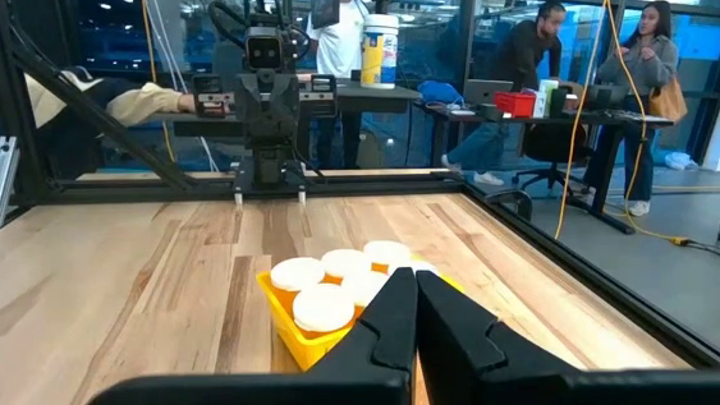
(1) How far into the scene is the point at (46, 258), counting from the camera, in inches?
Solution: 19.9 inches.
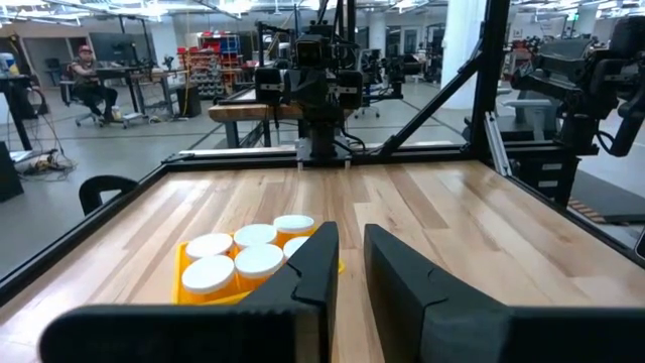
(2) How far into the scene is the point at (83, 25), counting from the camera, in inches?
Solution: 165.7 inches.
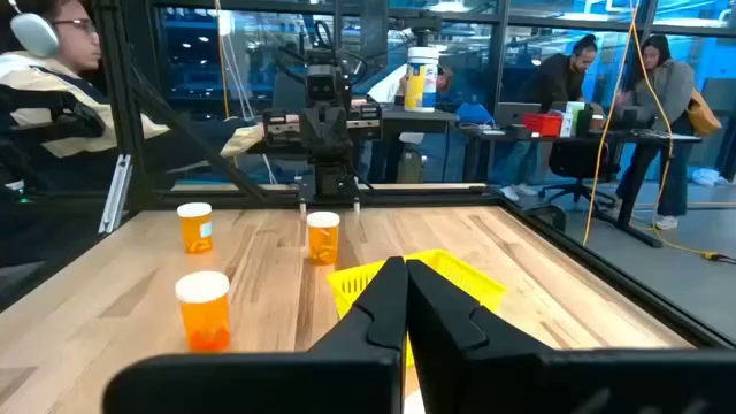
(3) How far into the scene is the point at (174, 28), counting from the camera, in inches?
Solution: 125.4 inches.
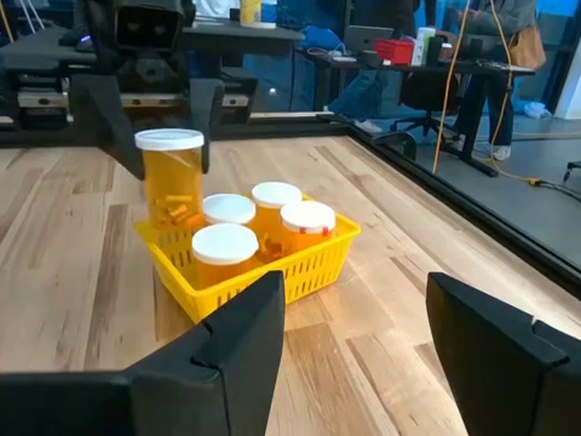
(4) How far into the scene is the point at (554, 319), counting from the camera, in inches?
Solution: 12.5 inches.
